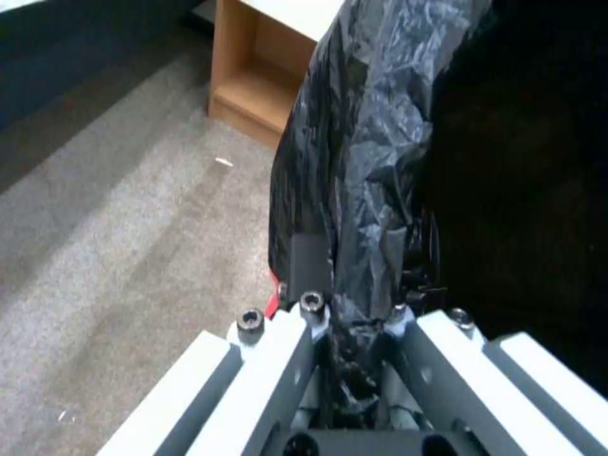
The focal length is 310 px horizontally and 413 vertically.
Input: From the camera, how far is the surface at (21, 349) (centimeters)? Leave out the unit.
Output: 47.3
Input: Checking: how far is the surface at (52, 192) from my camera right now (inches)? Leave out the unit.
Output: 25.2
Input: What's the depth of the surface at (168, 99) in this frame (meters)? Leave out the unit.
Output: 0.924
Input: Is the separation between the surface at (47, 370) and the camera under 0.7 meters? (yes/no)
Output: Yes.
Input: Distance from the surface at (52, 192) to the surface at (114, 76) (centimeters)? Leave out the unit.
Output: 39.1
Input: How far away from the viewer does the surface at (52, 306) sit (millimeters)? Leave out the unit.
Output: 522
